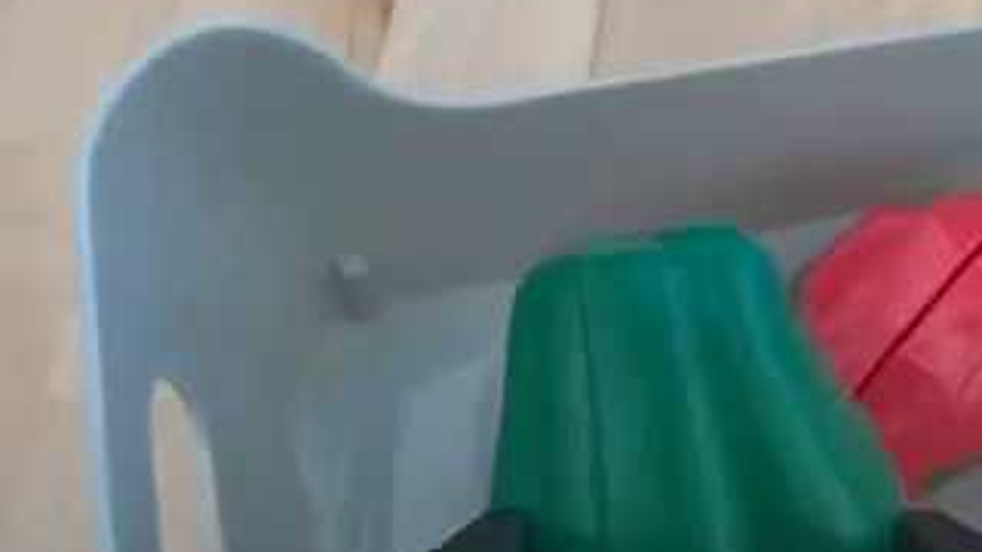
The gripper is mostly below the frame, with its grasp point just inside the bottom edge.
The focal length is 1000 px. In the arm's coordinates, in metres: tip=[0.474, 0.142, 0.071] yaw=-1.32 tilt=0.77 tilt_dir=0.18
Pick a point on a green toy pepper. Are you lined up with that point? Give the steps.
Green toy pepper: pixel (685, 455)
Where the gripper would land if it went straight down: (728, 540)
Error right in the image ≈ -0.005 m
Error up in the image ≈ 0.008 m
Image right, in the arm's axes = (cos(yaw), sin(yaw)) = (cos(-1.32), sin(-1.32)) = (0.248, -0.969)
Image up, in the arm's axes = (-sin(yaw), cos(yaw)) = (0.969, 0.248)
Move = error right × image right + error up × image up = -0.005 × (0.248, -0.969) + 0.008 × (0.969, 0.248) = (0.007, 0.007) m
Goal = tip + move = (0.474, 0.142) + (0.007, 0.007) = (0.481, 0.149) m
Distance to move = √(0.007² + 0.007²) = 0.010 m
Lined up (within 0.02 m)? 0.010 < 0.02, so yes
